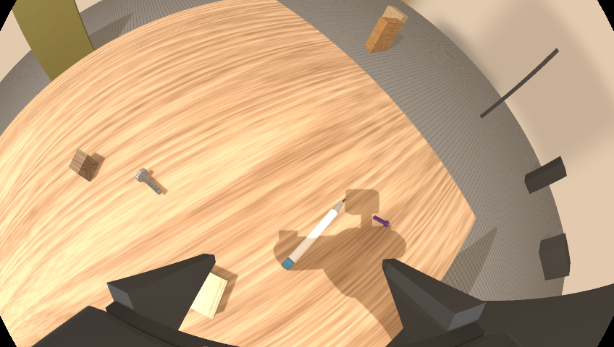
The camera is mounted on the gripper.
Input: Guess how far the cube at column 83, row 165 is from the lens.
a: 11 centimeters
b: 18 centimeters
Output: b: 18 centimeters
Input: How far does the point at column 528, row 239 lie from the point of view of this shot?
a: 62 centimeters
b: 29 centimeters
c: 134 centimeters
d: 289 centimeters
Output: c: 134 centimeters
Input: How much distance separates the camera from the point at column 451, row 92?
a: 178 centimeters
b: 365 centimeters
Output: a: 178 centimeters
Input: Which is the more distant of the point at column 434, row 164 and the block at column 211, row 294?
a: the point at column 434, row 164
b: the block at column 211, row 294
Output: a: the point at column 434, row 164
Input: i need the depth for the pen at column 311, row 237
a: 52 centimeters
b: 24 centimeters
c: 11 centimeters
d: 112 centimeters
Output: b: 24 centimeters
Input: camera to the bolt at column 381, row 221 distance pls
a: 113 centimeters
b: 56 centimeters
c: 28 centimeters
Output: c: 28 centimeters
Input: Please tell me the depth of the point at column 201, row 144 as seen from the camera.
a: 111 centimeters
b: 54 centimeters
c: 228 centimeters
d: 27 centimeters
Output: d: 27 centimeters
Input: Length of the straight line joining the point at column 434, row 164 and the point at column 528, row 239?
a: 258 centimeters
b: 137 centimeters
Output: a: 258 centimeters
